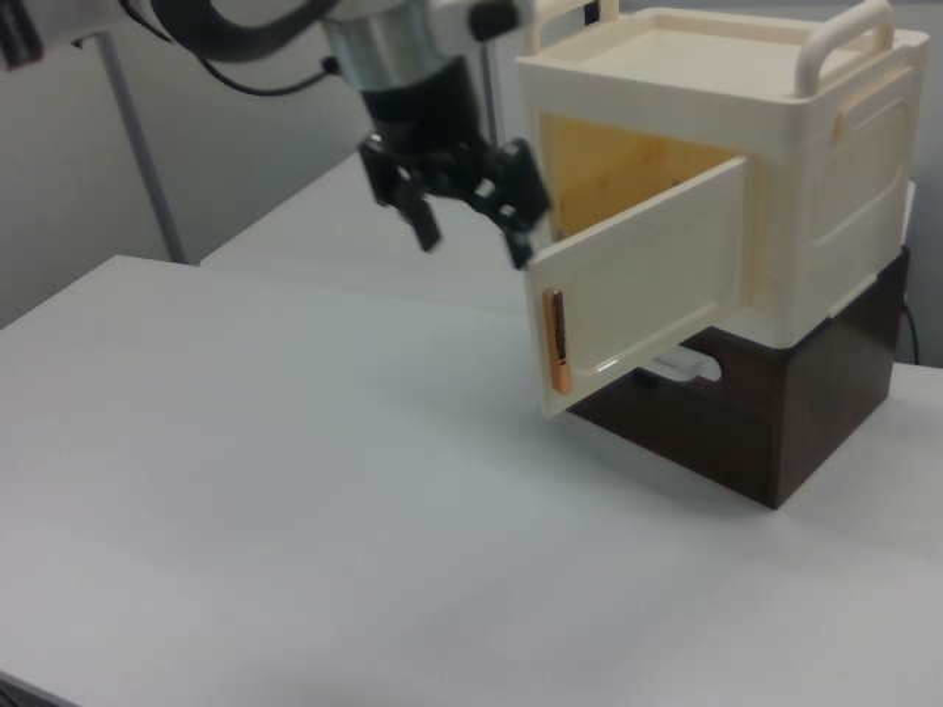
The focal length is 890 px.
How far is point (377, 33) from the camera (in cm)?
53.3
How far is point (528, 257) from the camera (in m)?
0.657
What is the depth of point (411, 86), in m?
0.587
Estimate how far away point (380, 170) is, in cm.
67.7
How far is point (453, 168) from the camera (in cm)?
62.5
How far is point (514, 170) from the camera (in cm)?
59.6
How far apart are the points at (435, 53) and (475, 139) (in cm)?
7.2
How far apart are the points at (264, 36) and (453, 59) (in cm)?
14.8
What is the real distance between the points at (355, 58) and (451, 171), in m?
0.108
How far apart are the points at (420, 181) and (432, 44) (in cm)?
11.7
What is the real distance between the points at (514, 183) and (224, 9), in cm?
21.7
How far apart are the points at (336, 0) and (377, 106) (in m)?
0.086
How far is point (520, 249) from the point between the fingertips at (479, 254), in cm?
5.3
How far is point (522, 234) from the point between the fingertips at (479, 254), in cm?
6.6
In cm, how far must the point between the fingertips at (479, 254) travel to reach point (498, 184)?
7.3
